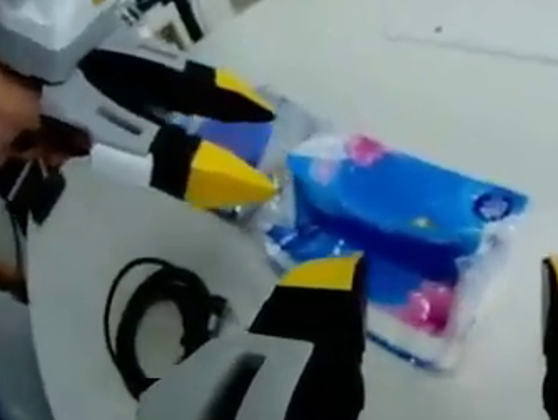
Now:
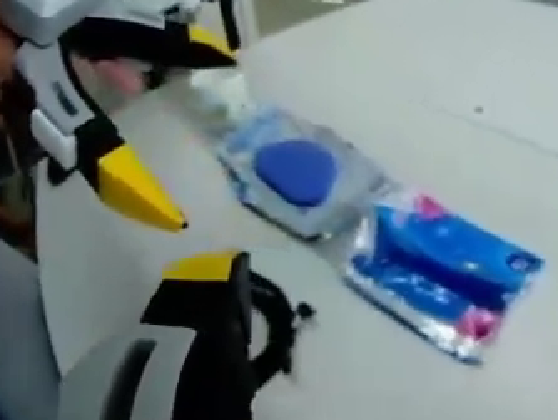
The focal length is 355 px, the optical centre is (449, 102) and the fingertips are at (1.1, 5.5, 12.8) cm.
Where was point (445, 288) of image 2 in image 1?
[383, 260]
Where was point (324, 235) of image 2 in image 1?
[237, 208]
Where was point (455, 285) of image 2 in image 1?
[396, 253]
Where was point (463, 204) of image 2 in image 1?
[418, 140]
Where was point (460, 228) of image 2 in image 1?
[407, 170]
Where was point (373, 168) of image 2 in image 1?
[310, 117]
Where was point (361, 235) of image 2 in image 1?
[279, 200]
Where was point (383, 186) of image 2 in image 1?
[311, 134]
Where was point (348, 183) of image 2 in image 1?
[280, 141]
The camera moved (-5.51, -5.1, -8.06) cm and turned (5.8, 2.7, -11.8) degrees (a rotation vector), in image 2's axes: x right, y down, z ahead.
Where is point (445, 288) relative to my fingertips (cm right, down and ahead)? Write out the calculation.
Same point in image 1: (383, 260)
Lens distortion: large, but it mostly cancels out here
With the camera's turn undone = (383, 260) rotated by (-5.8, -2.7, 11.8) degrees = (325, 287)
Shift in x = 325 - 445 = -120 px
Pixels from centre = 325 - 449 = -124 px
Depth = (focal length × move right - pixels from centre × move ahead) / shift = (355 × (-5.51) - (-124) × (-8.06)) / (-120) = (-1956.05 - 999.44) / (-120) = -2955.49 / (-120) = 24.6 cm
Right of the camera ≈ -0.3 cm
Down from the camera ≈ 14.2 cm
From the fingertips = (right, down, depth) - fingertips = (-0.3, 14.2, 24.6) - (1.1, 5.5, 12.8) = (-1.4, 8.7, 11.8) cm
Between the fingers? no
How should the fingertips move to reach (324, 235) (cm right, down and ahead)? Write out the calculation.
Same point in image 1: (237, 208)
Lens distortion: too large to triangulate
Estimated depth ≈ 27.4 cm
Right of the camera ≈ -10.6 cm
Down from the camera ≈ 11.2 cm
From the fingertips = (right, down, depth) - fingertips = (-10.6, 11.2, 27.4) - (1.1, 5.5, 12.8) = (-11.7, 5.7, 14.6) cm
Between the fingers? no
